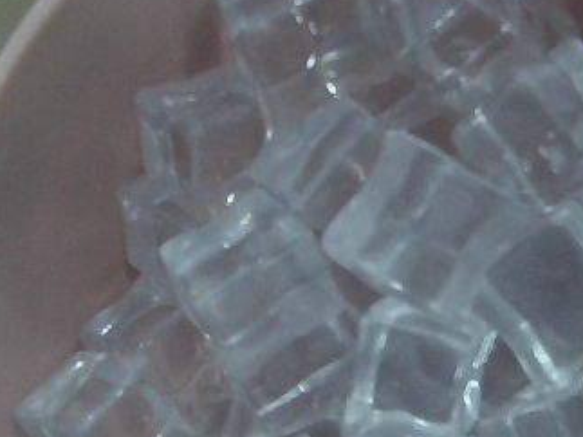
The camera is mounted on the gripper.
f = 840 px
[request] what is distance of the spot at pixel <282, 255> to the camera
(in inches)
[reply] Around 5.8 inches
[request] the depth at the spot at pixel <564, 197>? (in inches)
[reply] Around 5.5 inches
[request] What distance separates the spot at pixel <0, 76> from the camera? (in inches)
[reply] Around 5.2 inches
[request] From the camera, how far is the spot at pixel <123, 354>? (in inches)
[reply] Around 6.2 inches
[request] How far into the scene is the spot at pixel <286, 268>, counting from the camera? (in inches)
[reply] Around 5.8 inches
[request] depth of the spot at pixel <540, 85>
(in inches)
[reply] Around 5.6 inches
